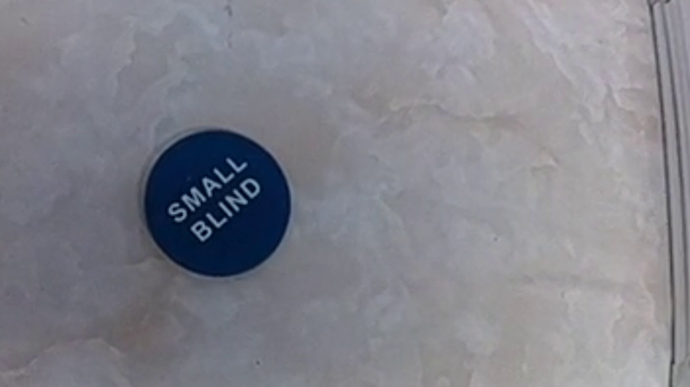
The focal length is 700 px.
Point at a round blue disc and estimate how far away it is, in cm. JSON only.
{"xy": [217, 191], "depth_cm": 22.5}
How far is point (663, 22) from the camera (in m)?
0.301
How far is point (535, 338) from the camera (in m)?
0.245
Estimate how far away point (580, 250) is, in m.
0.262
